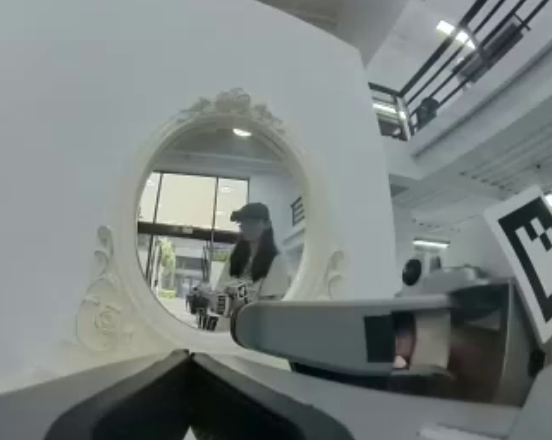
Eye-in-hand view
Find the real distance, not the image one, between the surface at <47, 69> and the surface at <12, 103>. (Unit: millimeters)
Looks like 187 millimeters.
does the camera sit more than 1000 millimeters from the surface at <222, 81>
No.
checking depth order, the surface at <107, 334> or the surface at <110, 184> nearer the camera?
The surface at <107, 334>, by the look of it.
Tell me the distance from the viewpoint to the surface at <124, 71>. (Unit: millimeters)
Estimated at 705 millimeters.
What's the distance between the surface at <124, 71> and the surface at <110, 184>, in millimeters?
That's roughly 432 millimeters.
Can you tell how far the surface at <12, 103> is from the camera, in millimeters?
Its depth is about 557 millimeters.
